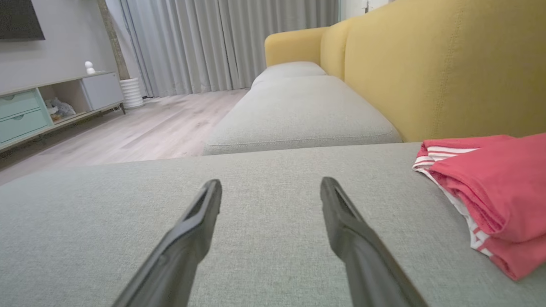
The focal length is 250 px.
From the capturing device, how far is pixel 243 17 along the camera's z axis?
131.92 inches

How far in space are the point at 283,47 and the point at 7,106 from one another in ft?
7.830

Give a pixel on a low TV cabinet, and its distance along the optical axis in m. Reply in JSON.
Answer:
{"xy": [23, 112], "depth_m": 1.742}

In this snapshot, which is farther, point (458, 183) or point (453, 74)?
point (453, 74)

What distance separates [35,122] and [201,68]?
7.310 ft

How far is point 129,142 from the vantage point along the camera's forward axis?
1.871 meters

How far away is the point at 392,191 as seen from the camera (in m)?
0.303

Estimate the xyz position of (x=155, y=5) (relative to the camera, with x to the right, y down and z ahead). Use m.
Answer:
(-1.598, -2.019, 3.374)

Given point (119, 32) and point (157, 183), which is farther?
point (119, 32)

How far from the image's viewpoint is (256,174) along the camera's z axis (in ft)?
1.207

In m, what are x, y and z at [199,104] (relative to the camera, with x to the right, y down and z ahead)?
(-0.875, -0.586, 2.934)

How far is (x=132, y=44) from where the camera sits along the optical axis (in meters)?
3.585

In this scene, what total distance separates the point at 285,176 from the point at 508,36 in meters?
0.516

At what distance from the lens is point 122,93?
282.7 centimetres

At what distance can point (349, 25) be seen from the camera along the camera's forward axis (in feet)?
4.939

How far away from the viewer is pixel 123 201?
13.18 inches

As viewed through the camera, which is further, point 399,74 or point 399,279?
point 399,74

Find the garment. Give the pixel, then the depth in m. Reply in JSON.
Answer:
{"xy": [512, 187], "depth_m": 0.219}

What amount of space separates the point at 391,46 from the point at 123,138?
6.513 feet
